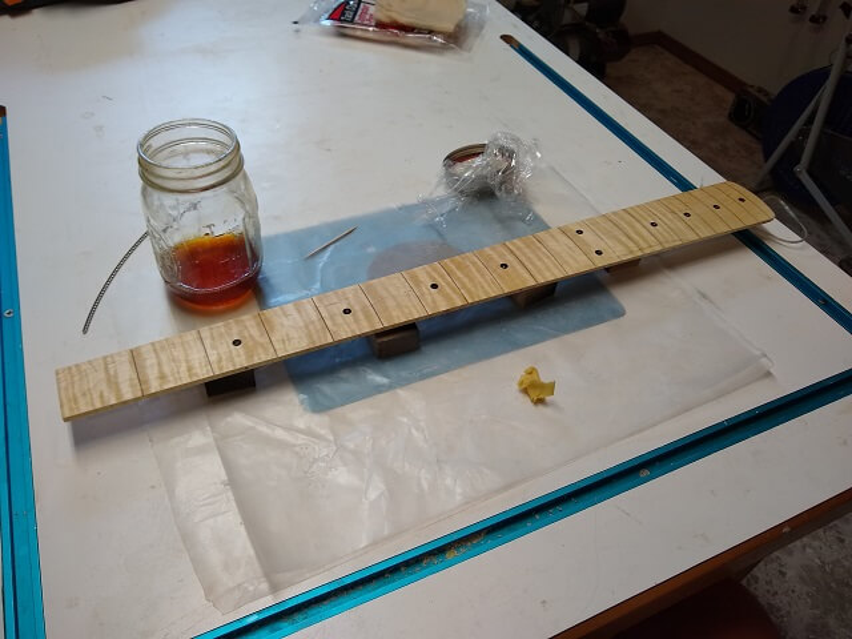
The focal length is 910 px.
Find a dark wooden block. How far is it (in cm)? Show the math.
Location: (396, 341)
Endpoints: (372, 348), (420, 334)
Span in pixels = √((420 − 372)² + (348 − 334)²) = 50 px
Real span ≈ 2.8 cm
Distance = focal length × real span ÷ span in pixels = 910 × 2.8 ÷ 50 = 51.0 cm
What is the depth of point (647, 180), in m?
0.650
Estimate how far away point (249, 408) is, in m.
0.492
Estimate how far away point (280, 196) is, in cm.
61.7
